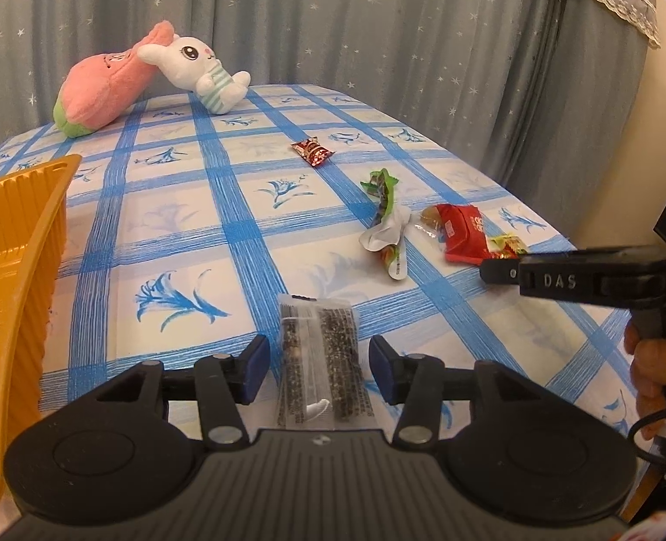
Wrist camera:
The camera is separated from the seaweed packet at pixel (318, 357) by 14.6 centimetres.
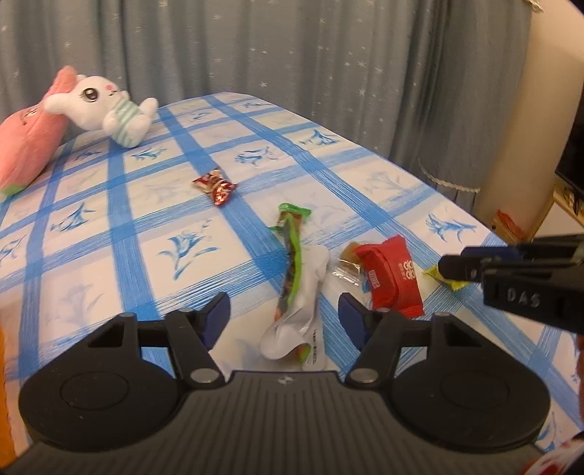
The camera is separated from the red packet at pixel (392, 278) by 17.5 centimetres.
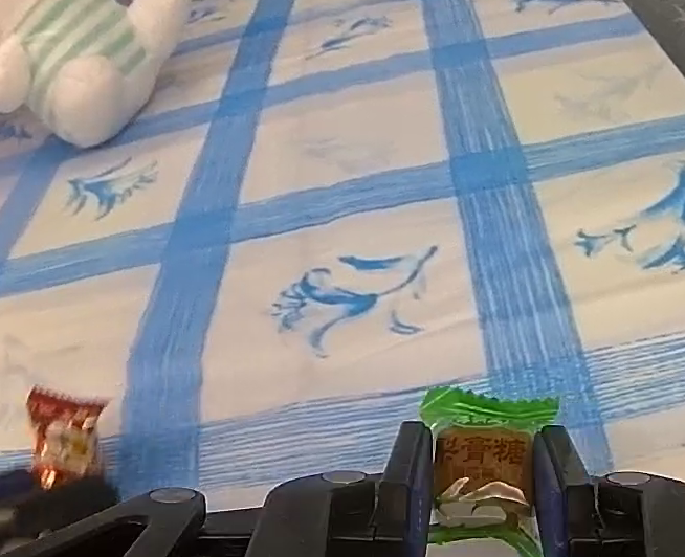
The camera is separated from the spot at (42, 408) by 22.1 centimetres.
